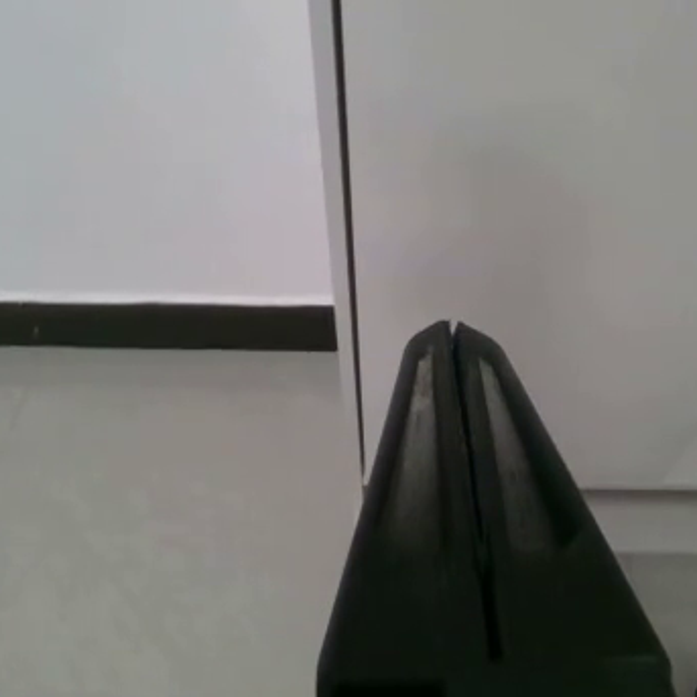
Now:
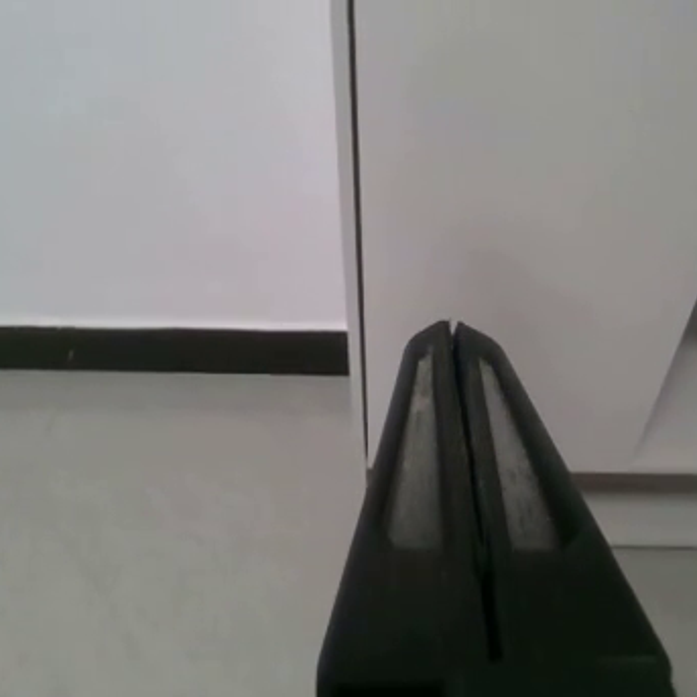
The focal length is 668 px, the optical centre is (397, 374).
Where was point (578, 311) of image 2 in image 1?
[615, 332]
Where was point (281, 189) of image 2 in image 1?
[261, 150]
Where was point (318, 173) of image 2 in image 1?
[303, 131]
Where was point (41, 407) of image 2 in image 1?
[6, 390]
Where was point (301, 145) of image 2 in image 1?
[283, 98]
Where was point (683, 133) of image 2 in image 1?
out of view
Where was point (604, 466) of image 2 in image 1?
[631, 484]
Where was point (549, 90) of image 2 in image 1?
[600, 69]
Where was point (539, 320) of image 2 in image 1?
[567, 341]
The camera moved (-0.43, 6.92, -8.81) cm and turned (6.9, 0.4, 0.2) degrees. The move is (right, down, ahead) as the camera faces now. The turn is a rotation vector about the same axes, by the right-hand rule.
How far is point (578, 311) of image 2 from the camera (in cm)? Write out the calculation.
In image 1: (615, 332)
Lens distortion: small
Corrected for the turn = (615, 332) rotated by (-6.9, -0.4, -0.2) degrees = (610, 412)
Shift in y = 412 - 311 = 101 px
Pixels from centre = 412 - 374 = 38 px
Depth = (focal length * move down - pixels from centre * move ahead) / shift = (668 * 6.92 - 38 * (-8.81)) / 101 = (4622.56 - (-334.78)) / 101 = 4957.34 / 101 = 49.1 cm
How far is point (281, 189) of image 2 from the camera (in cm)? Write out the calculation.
In image 1: (261, 150)
Lens distortion: small
Corrected for the turn = (261, 150) rotated by (-6.9, -0.4, -0.2) degrees = (260, 237)
Shift in y = 237 - 189 = 48 px
Pixels from centre = 237 - 374 = -137 px
Depth = (focal length * move down - pixels from centre * move ahead) / shift = (668 * 6.92 - (-137) * (-8.81)) / 48 = (4622.56 - 1206.97) / 48 = 3415.59 / 48 = 71.2 cm
